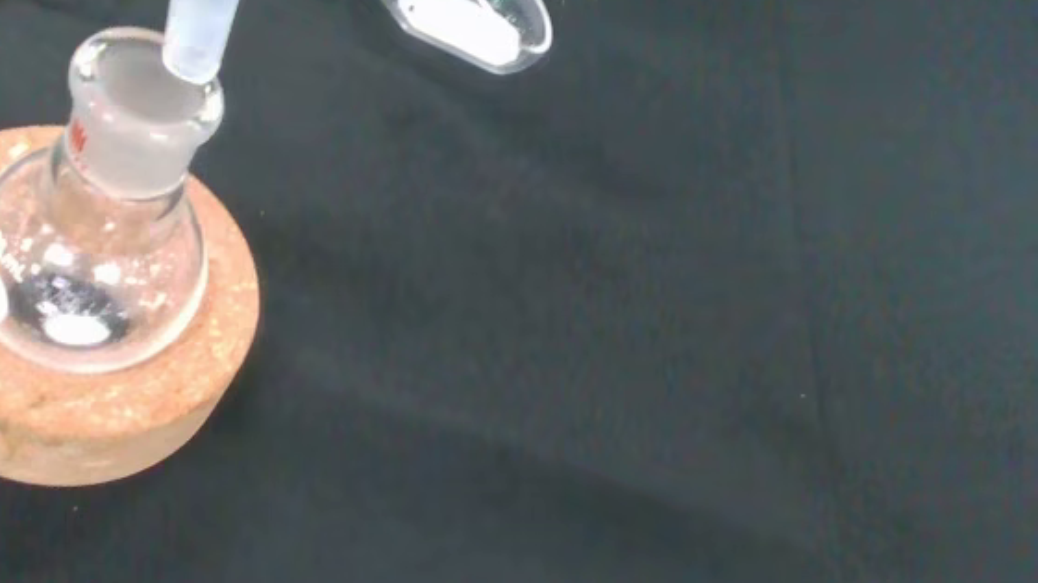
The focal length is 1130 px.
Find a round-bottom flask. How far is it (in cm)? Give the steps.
Position in the image: (82, 247)
Endpoints: (29, 154), (207, 274)
Apparent size = sqrt((207 - 29)^2 + (274 - 154)^2) = 215 px
Actual size: about 4.3 cm
Depth = focal length * actual size / apparent size = 1130 * 4.3 / 215 = 22.6 cm
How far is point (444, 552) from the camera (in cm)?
28.5
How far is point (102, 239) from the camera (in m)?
0.221
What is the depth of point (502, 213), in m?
0.353
